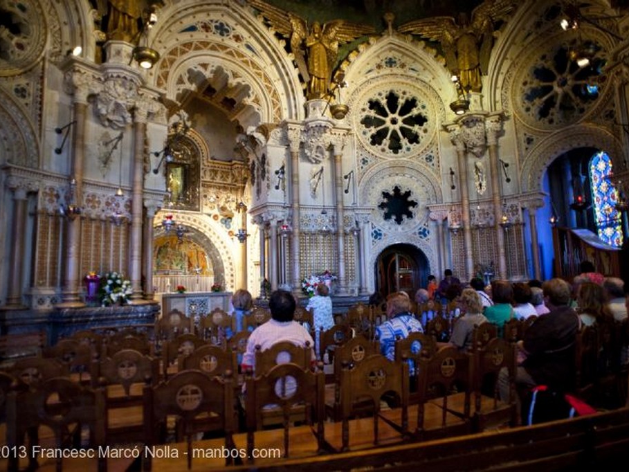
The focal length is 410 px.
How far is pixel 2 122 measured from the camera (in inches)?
351

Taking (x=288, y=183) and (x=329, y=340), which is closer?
(x=329, y=340)

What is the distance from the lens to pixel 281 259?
47.0ft

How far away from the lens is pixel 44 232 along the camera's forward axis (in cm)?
936

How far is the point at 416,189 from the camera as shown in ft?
52.5

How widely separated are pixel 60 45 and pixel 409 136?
11934 mm

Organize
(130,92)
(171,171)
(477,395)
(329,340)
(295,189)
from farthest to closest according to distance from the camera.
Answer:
(171,171) → (295,189) → (130,92) → (329,340) → (477,395)

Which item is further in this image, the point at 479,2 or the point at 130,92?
the point at 479,2

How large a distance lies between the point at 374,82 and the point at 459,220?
20.5 ft

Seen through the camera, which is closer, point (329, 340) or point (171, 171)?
point (329, 340)

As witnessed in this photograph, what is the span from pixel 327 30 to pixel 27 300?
12456 millimetres

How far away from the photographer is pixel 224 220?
59.5ft

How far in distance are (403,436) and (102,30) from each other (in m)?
11.9

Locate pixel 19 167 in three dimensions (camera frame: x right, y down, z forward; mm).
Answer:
(-6429, -1499, 8903)

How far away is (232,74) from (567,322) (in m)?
13.3

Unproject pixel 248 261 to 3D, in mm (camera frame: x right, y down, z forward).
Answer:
(-2919, 1107, 17955)

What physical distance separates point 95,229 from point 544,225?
48.1 ft

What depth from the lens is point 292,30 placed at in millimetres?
14523

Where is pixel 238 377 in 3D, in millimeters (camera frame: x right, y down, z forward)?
(-749, 1391, 4024)

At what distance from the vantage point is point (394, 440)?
9.58 ft

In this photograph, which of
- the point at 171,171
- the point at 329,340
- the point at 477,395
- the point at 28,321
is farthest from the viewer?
the point at 171,171

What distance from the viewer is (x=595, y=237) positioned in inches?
547

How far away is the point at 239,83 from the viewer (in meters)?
14.3
